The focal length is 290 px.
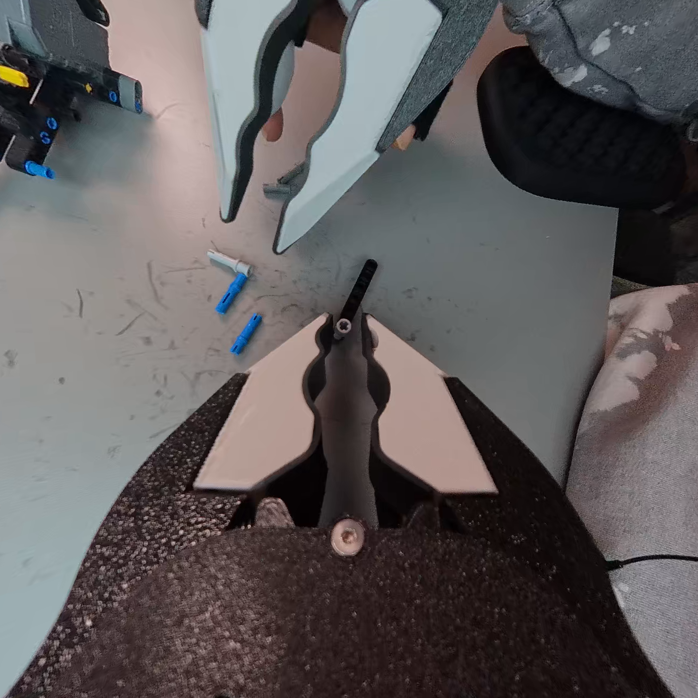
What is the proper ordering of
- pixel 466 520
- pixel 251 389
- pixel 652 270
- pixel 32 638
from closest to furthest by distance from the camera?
pixel 466 520
pixel 251 389
pixel 32 638
pixel 652 270

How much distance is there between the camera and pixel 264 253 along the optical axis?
0.552 feet

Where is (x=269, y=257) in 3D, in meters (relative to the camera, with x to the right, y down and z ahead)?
(-0.046, -0.053, 0.169)

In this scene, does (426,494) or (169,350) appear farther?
(169,350)

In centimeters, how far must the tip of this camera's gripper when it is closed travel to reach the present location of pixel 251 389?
7.4

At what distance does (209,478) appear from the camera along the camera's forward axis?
65 millimetres

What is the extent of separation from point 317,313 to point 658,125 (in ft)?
1.071

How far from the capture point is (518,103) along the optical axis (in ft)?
0.692

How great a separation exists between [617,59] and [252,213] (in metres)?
0.252

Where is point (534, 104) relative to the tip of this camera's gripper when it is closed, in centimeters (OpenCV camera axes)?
(13.5, -16.3, 6.0)

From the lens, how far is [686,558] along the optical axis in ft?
0.438

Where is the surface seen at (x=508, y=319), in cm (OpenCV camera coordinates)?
(10.5, -1.9, 19.3)

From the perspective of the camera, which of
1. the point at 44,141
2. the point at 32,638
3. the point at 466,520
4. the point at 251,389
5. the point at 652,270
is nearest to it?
the point at 466,520

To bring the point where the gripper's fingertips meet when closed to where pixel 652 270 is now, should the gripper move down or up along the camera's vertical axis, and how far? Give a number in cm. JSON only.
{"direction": "up", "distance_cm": 7.5}

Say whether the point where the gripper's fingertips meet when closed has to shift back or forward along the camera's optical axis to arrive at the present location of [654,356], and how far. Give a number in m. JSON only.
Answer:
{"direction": "forward", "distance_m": 0.033}

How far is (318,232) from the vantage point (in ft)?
0.585

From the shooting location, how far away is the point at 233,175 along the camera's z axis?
0.415ft

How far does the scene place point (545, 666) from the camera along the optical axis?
39 millimetres

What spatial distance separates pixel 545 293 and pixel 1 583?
0.316 metres

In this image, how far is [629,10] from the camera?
16.8cm

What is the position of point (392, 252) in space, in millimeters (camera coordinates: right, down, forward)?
(28, -61, 186)

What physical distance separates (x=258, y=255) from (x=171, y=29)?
162 millimetres

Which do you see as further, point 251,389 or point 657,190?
point 657,190

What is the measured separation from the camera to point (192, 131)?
0.175 meters

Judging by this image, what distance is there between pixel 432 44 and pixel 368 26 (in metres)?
0.022

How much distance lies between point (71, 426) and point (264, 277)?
0.112 meters

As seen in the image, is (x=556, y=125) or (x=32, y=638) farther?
(x=556, y=125)
